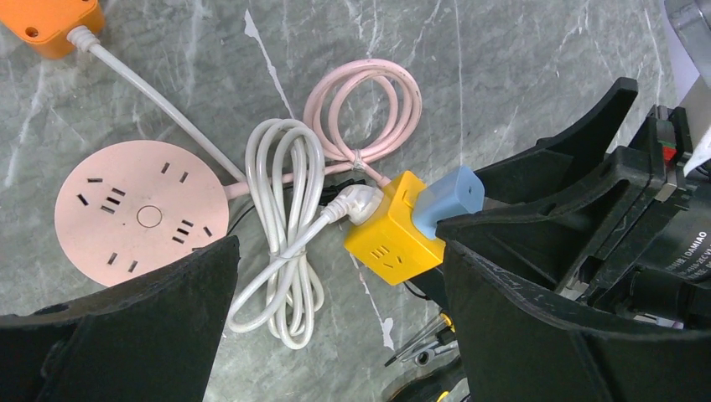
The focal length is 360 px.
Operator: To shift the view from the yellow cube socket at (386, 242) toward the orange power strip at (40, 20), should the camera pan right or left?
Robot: Left.
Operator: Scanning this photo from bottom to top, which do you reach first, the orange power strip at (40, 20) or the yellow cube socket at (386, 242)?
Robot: The yellow cube socket.
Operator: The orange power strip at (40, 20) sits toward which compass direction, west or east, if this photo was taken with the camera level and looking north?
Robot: West.
